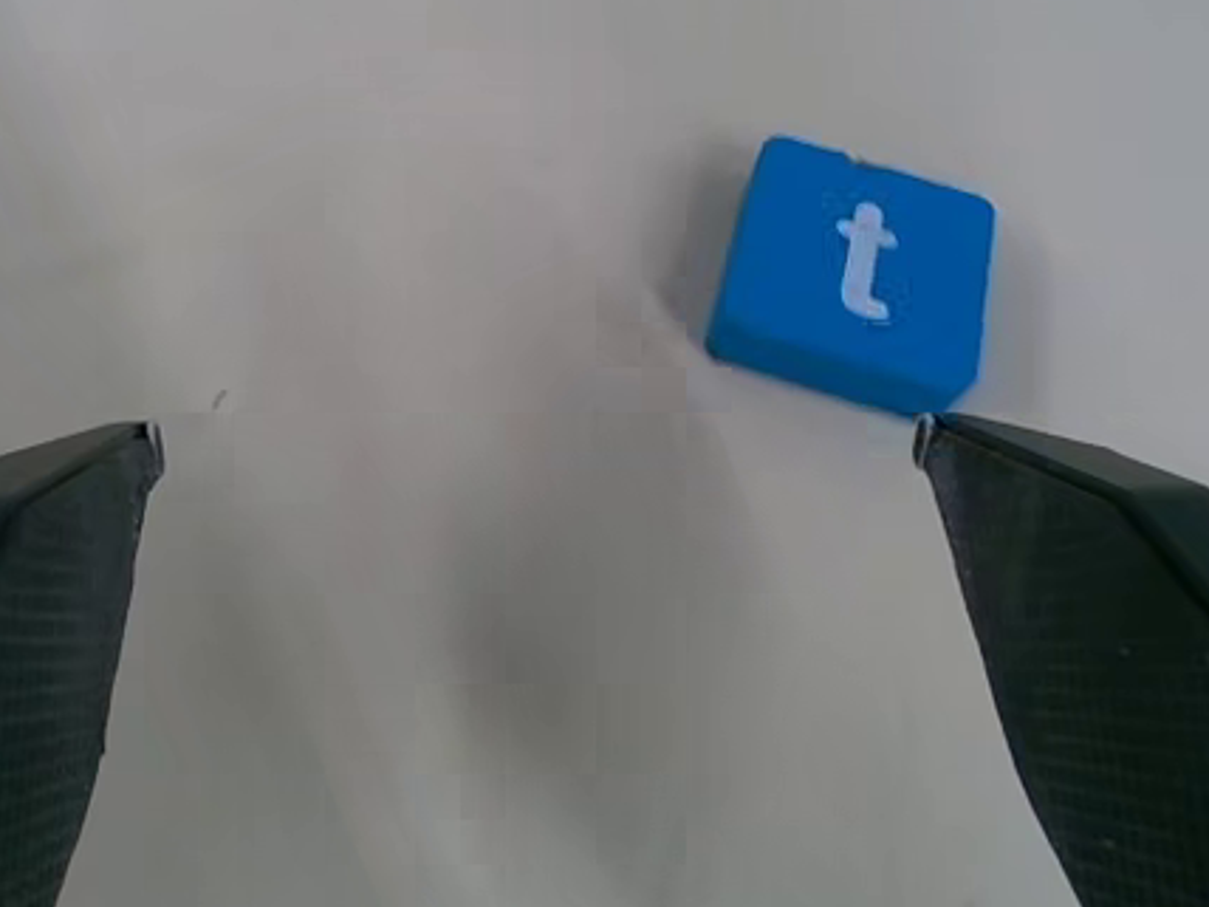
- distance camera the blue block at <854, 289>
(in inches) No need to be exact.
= 5
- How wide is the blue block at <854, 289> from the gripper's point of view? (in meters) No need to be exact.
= 0.03
